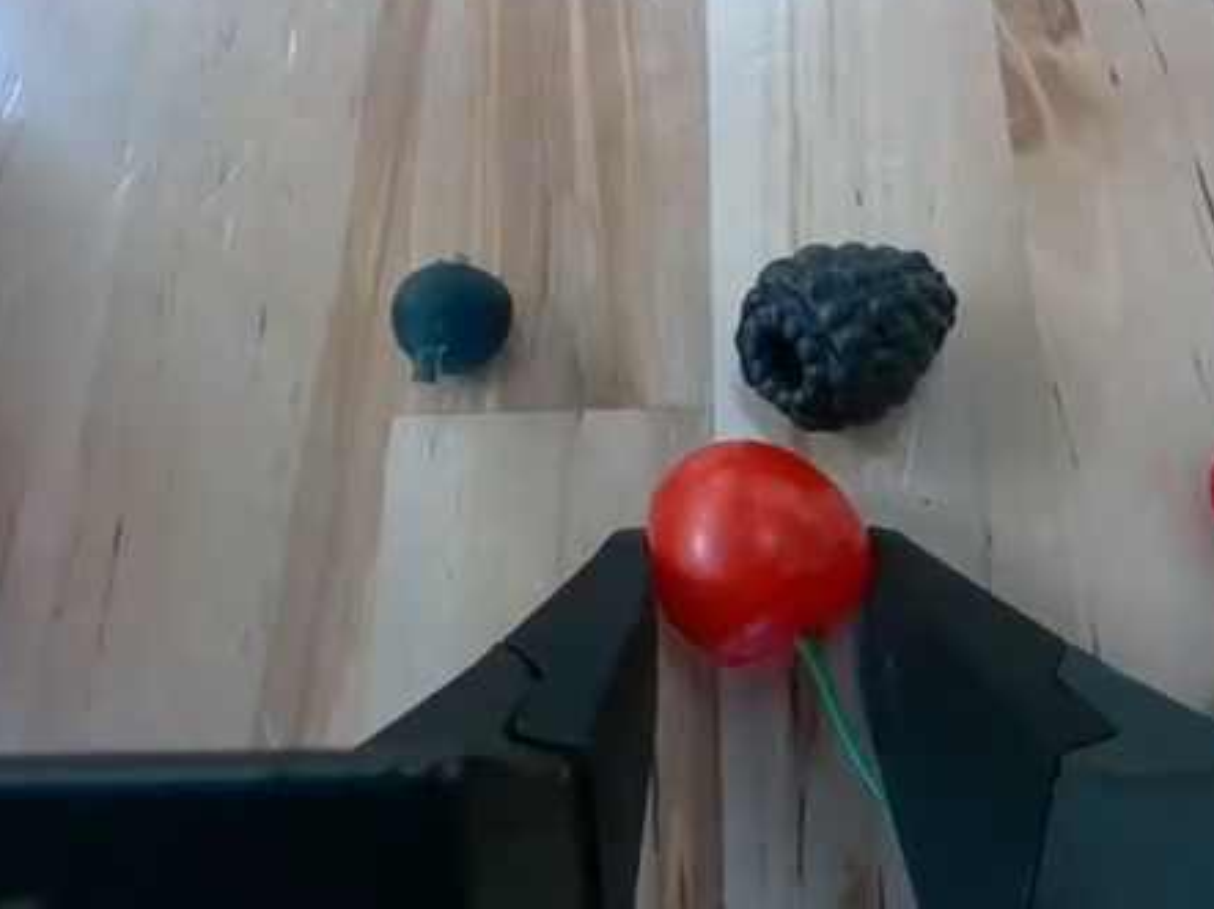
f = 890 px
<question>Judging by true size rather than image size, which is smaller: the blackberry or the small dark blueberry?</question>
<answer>the small dark blueberry</answer>
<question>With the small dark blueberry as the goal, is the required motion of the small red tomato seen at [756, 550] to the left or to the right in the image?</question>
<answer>left</answer>
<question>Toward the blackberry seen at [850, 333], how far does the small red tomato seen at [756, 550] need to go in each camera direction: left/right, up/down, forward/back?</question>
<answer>right by 0.4 inches, up by 0.9 inches, forward by 0.1 inches</answer>
